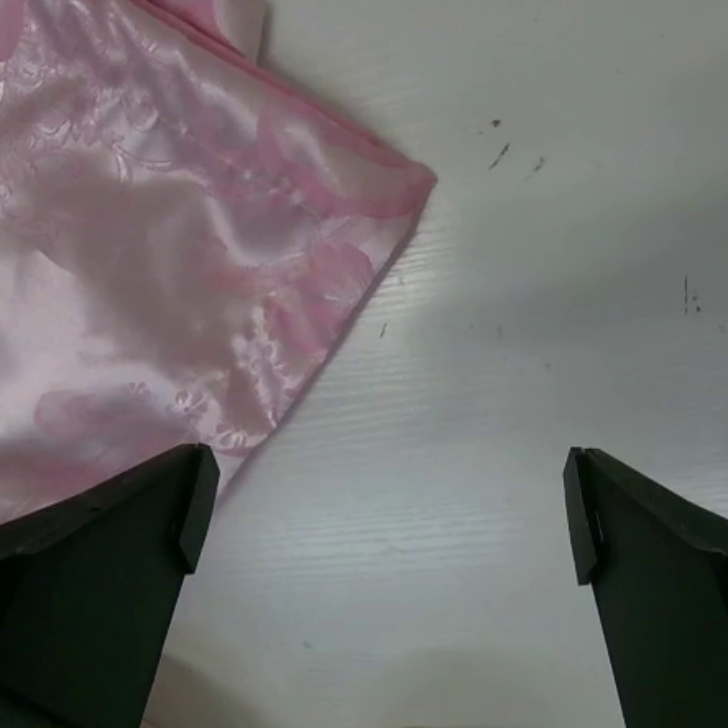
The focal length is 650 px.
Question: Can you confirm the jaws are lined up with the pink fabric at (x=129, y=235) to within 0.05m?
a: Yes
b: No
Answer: b

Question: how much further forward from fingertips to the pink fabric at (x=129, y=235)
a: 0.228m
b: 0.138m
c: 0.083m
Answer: b

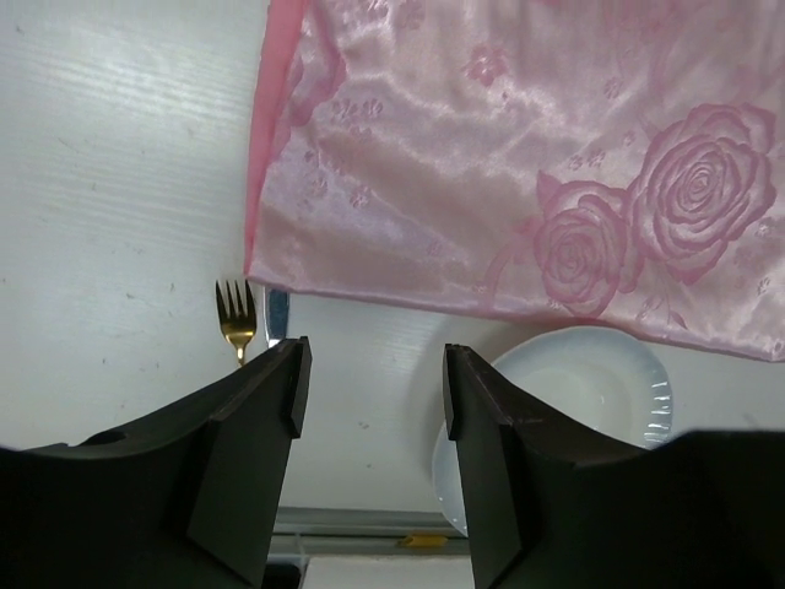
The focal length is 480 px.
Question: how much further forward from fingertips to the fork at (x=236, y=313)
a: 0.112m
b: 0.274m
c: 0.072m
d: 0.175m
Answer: a

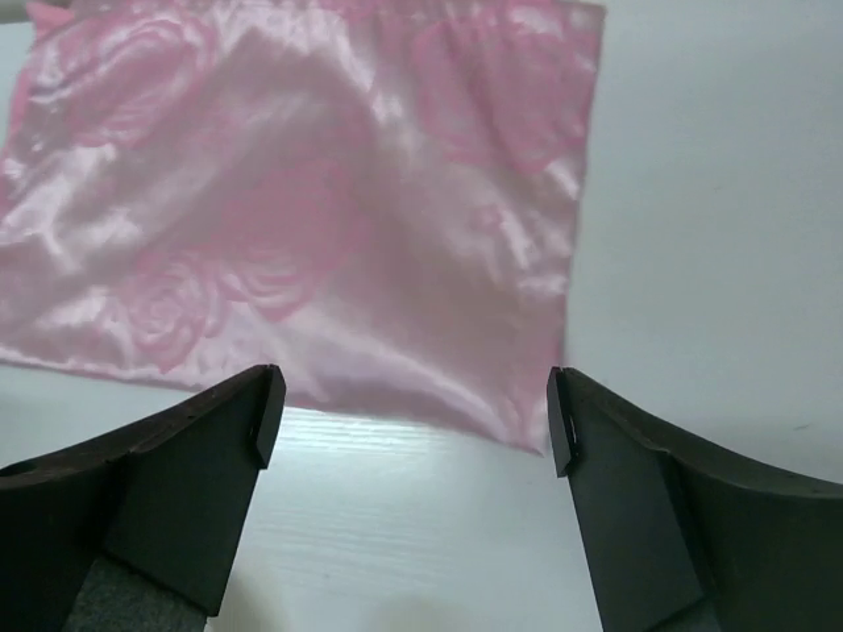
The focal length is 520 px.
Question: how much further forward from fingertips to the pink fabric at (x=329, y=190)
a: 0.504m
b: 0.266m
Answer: b

